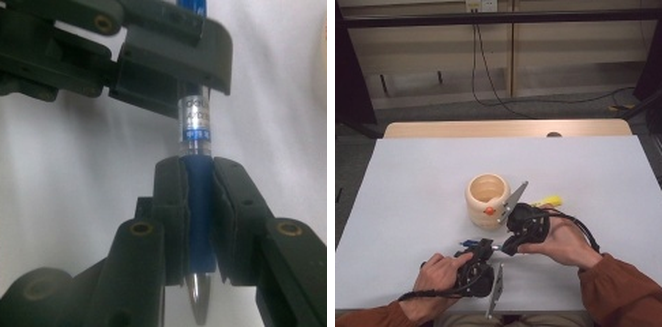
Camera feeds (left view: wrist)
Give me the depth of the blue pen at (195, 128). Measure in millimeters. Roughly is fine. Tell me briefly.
Looks like 89 millimetres.
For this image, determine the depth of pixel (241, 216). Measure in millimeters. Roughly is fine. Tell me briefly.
Roughly 69 millimetres.
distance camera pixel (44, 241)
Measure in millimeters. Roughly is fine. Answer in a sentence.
I'd estimate 154 millimetres.
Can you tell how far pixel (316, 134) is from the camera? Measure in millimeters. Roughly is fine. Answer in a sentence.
The camera is 141 millimetres from pixel (316, 134).
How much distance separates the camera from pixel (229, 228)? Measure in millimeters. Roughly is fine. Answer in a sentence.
It's 73 millimetres away.
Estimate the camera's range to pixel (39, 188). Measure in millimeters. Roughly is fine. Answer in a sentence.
It's roughly 160 millimetres from the lens.
